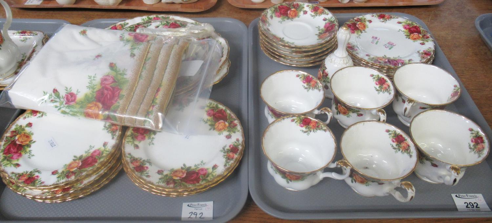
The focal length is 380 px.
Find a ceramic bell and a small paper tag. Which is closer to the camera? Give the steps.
Ceramic bell: pixel (335, 60), depth: about 59.0 cm
Small paper tag: pixel (197, 211), depth: about 49.0 cm
Depths: 49.0 < 59.0
Closer to the camera: small paper tag
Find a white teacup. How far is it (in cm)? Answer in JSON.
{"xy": [300, 151], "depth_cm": 54.0}
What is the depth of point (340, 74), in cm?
59.1
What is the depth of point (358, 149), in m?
0.535
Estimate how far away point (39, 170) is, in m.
0.498
